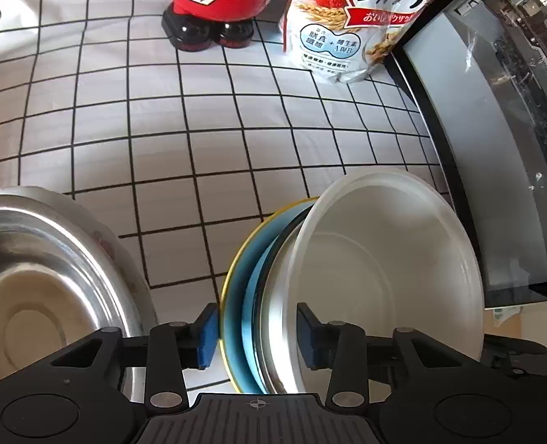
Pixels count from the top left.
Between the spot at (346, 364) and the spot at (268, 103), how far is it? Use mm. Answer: About 255 millimeters, straight-line.
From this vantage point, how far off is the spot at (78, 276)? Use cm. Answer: That's 16.2 centimeters.
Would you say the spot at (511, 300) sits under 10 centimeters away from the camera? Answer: No.
